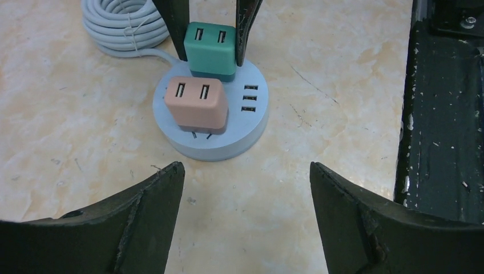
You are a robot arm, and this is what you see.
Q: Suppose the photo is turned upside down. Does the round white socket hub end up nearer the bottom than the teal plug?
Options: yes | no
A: no
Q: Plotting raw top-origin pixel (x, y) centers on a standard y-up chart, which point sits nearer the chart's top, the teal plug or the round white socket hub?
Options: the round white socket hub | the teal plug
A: the round white socket hub
